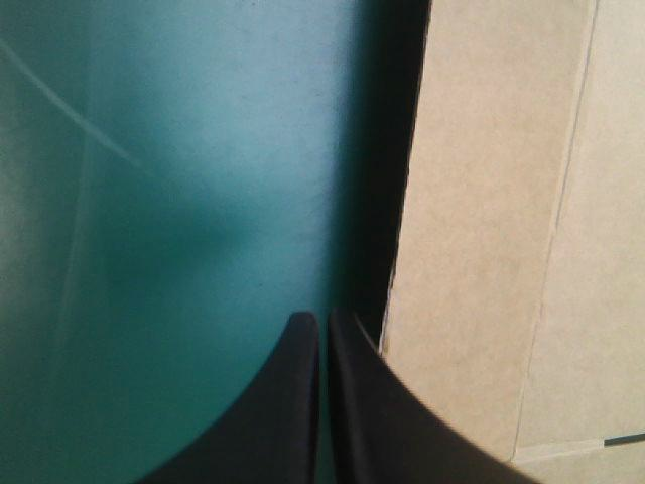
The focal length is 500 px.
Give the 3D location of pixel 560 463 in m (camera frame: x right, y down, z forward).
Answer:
(0.123, 0.125, 0.255)

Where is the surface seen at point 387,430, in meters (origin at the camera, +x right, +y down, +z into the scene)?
(0.010, 0.030, 0.070)

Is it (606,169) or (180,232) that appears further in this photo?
(606,169)

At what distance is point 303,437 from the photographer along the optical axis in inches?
2.69

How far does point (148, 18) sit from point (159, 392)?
0.414 feet

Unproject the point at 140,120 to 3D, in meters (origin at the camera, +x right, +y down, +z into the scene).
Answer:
(-0.057, -0.031, 0.160)

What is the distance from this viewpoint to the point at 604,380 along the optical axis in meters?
0.253

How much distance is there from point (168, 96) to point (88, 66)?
0.080ft

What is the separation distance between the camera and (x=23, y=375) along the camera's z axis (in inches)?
6.40

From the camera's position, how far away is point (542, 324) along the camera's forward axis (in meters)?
0.232

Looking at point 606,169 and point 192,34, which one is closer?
point 192,34

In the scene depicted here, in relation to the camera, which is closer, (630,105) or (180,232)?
(180,232)

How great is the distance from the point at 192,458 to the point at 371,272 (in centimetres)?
13.9

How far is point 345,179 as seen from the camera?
187mm

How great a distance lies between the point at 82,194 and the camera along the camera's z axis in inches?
6.23

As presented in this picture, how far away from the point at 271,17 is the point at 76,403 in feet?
0.478

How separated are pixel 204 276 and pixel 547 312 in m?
0.158

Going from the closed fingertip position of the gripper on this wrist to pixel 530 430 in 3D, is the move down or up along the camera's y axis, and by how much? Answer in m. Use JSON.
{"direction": "down", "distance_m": 0.071}

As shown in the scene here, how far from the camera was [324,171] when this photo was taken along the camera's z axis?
18.4 centimetres

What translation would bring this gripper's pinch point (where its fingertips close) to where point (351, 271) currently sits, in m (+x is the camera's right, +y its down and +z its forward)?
(0.011, -0.010, 0.075)

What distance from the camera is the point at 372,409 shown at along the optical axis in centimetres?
7.6

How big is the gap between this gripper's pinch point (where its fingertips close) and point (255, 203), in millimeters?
72

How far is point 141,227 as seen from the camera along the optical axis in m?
0.166

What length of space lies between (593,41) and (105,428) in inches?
9.53

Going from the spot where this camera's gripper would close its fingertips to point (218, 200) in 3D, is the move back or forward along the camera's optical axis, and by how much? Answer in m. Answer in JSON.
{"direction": "forward", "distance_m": 0.053}
